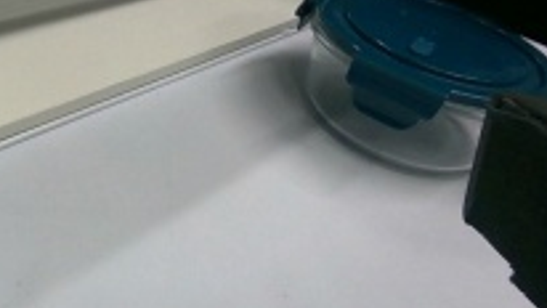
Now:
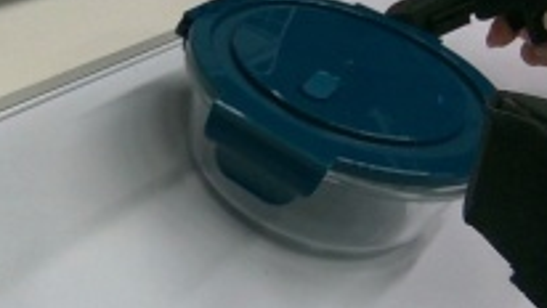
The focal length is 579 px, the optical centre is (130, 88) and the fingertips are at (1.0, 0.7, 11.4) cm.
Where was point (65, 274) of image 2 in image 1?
[91, 290]
